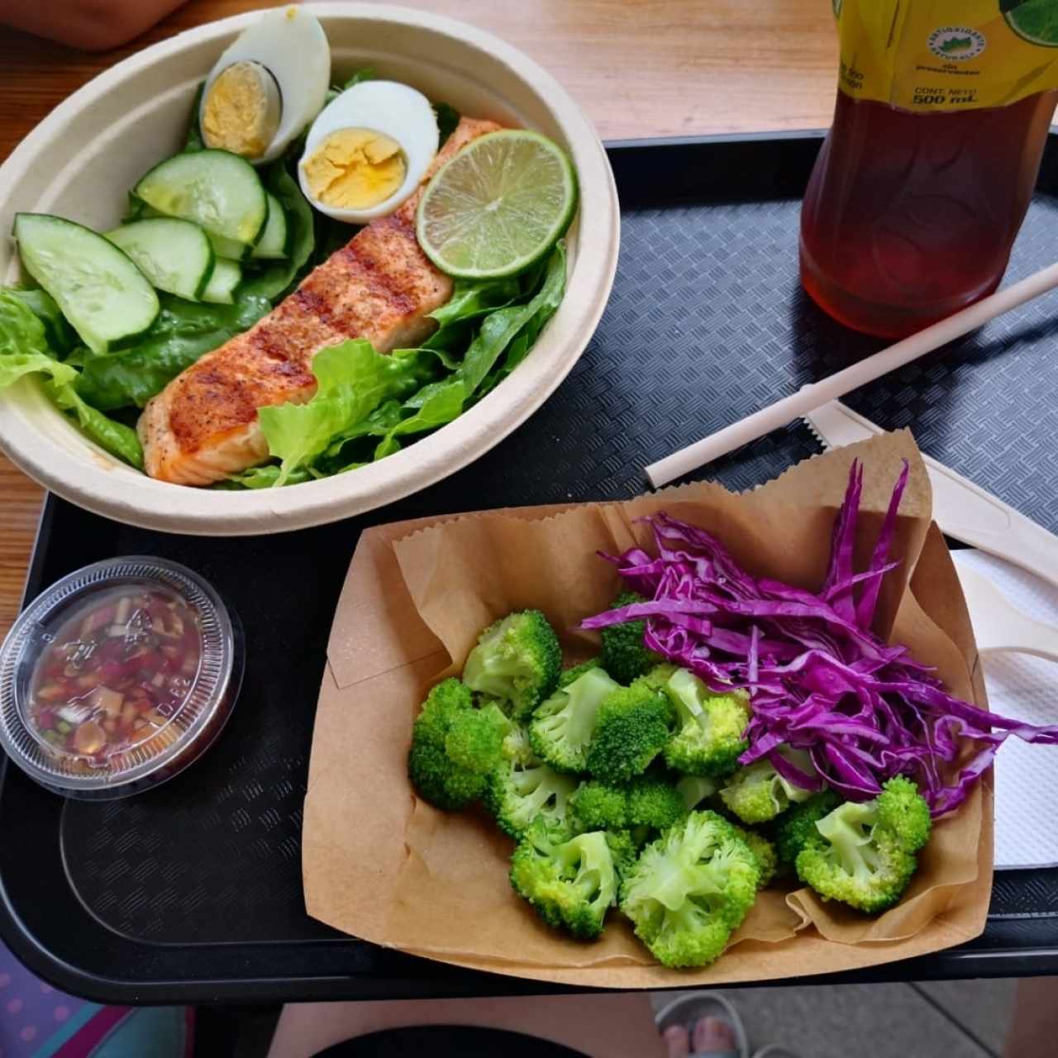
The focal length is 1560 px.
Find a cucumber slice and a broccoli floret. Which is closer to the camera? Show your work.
Cucumber slice: pixel (87, 279), depth ≈ 45.7 cm
Broccoli floret: pixel (691, 890), depth ≈ 37.0 cm
Compare the depths: 37.0 < 45.7
Answer: broccoli floret
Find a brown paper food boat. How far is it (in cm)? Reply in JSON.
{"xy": [562, 574], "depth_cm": 41.4}
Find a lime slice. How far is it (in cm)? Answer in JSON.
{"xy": [496, 205], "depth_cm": 46.0}
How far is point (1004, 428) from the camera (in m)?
0.445
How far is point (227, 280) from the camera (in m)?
0.477
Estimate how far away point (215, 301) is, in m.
0.475
